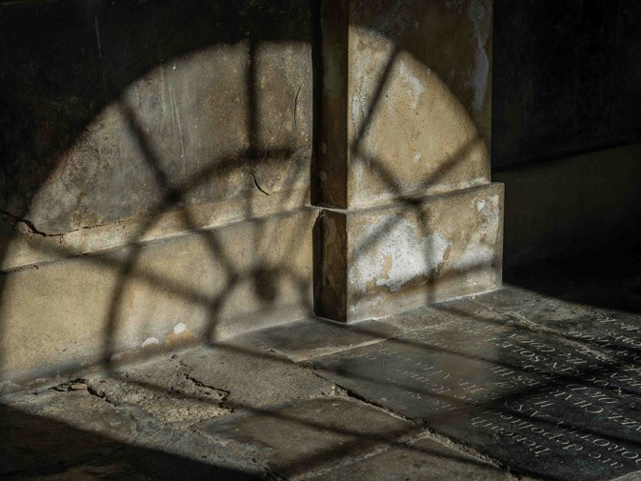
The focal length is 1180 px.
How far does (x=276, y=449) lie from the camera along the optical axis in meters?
5.69

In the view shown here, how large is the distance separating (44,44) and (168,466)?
226 cm

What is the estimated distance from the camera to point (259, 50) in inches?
272

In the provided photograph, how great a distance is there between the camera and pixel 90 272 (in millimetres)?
6450

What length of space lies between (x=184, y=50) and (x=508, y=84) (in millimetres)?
2777

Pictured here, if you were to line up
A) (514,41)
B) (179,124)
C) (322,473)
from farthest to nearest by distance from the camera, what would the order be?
1. (514,41)
2. (179,124)
3. (322,473)

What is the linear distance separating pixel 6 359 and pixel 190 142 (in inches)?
62.7

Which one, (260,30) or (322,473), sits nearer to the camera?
(322,473)

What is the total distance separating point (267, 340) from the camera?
712 cm

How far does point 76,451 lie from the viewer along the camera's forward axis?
5.71 meters

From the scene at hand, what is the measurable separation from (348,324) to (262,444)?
174cm

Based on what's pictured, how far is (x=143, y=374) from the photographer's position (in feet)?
21.8

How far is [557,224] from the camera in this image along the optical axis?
29.0ft

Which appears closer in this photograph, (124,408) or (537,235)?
(124,408)

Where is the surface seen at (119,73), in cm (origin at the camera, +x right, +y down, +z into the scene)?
(-109, -91, 642)

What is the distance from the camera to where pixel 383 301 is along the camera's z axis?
24.5 feet

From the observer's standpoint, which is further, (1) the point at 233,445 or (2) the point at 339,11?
(2) the point at 339,11

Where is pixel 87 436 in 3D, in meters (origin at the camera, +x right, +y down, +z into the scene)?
(-1.16, 0.97, 5.87)

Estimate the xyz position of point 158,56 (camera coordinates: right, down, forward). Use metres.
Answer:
(-0.89, -1.02, 6.53)

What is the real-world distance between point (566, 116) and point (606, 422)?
350 centimetres

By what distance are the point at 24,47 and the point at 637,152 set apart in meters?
5.16

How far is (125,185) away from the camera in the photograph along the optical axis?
6591 mm

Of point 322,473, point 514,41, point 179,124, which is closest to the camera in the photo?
point 322,473
